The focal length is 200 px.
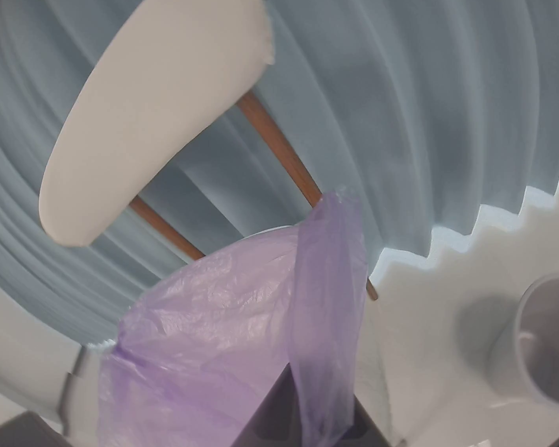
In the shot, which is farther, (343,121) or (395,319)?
(395,319)

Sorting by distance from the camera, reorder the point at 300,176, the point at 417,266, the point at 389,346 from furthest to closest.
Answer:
the point at 417,266 → the point at 389,346 → the point at 300,176

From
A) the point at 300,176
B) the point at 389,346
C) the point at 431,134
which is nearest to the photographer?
the point at 300,176

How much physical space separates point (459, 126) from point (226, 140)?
476 millimetres

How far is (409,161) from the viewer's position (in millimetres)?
343

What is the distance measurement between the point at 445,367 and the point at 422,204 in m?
0.407

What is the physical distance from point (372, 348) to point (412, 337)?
0.117 m

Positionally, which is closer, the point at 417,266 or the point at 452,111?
the point at 452,111

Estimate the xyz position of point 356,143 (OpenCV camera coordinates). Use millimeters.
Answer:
(156, -172, 400)

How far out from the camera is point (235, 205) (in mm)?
433

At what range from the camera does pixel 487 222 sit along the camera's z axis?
19.52 inches

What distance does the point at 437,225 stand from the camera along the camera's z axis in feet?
1.726

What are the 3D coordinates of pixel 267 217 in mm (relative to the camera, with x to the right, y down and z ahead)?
(-27, -14, 480)

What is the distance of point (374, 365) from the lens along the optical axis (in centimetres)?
42.2

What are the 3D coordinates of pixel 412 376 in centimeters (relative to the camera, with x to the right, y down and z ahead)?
(32.4, 37.2, 34.9)

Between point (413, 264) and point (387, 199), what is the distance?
0.287 m

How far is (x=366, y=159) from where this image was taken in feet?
1.351

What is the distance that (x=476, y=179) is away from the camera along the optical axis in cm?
35.0

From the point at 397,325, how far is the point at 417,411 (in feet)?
0.786

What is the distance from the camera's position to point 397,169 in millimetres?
372

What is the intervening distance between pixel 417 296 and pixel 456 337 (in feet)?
0.542

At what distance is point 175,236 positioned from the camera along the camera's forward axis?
0.406m

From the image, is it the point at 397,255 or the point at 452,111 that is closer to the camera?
the point at 452,111
